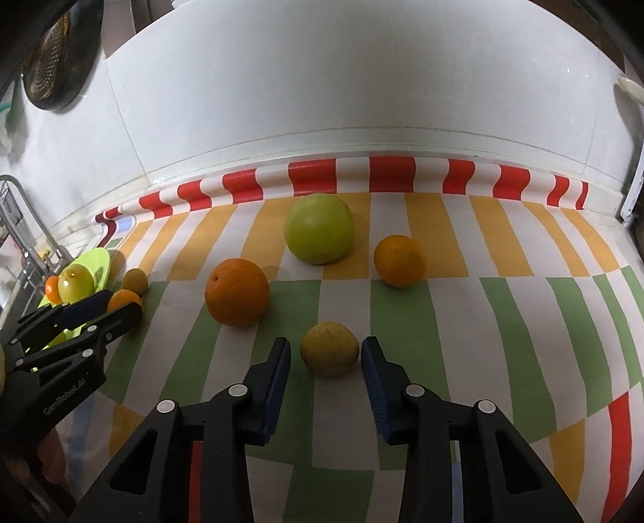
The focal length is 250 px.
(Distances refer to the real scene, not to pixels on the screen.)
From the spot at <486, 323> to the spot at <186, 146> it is 0.325 m.
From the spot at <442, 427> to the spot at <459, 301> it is 0.103 m.
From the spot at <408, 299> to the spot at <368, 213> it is 0.094 m.
